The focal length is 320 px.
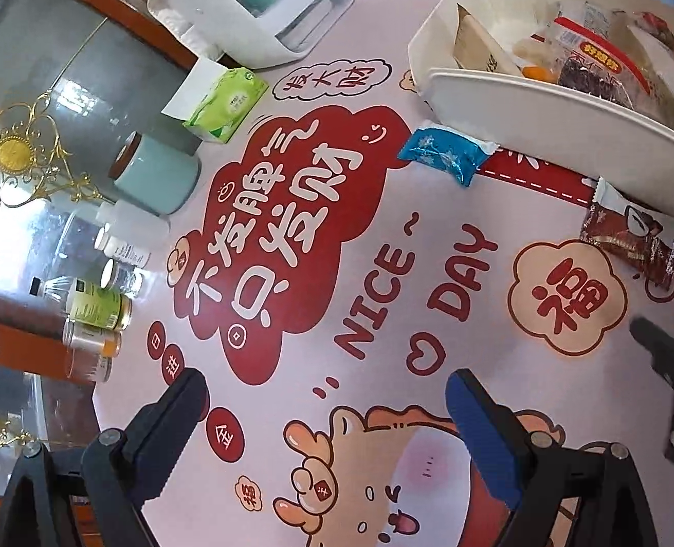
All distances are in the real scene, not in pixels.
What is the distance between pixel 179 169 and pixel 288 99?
0.207 meters

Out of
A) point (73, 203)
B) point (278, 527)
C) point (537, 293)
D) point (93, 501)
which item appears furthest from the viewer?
point (73, 203)

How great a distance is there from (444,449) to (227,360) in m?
0.231

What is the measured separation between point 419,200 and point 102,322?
1.728 feet

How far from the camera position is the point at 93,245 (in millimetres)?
458

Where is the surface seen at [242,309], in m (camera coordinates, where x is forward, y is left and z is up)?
(0.321, 0.099, -0.037)

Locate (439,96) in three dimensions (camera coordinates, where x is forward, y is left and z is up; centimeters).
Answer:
(20.2, -7.8, 13.3)

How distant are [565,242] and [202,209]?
1.470 feet

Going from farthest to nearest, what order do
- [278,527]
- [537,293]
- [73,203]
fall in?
[73,203], [278,527], [537,293]

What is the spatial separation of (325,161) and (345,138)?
0.034 m

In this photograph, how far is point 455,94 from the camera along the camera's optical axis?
0.189 m

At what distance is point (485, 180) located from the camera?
0.228 m

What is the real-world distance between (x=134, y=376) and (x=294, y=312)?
1.105ft

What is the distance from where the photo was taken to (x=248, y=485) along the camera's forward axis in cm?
24.7

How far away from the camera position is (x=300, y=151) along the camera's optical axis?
357mm

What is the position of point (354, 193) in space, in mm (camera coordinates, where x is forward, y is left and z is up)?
(293, -17, 76)

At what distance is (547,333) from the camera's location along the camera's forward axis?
0.172m

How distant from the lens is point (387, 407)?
0.213m

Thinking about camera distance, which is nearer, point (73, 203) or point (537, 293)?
point (537, 293)

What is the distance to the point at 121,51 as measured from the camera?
36.4 cm

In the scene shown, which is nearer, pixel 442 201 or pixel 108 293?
pixel 442 201

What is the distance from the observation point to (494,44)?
175 millimetres

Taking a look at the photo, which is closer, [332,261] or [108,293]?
[332,261]
